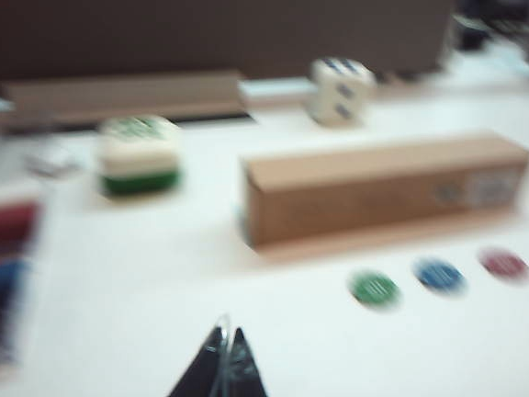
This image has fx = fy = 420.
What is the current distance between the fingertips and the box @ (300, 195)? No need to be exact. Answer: 27 cm.
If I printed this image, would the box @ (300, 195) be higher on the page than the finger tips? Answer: Yes.
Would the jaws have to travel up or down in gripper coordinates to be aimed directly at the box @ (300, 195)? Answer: Down.
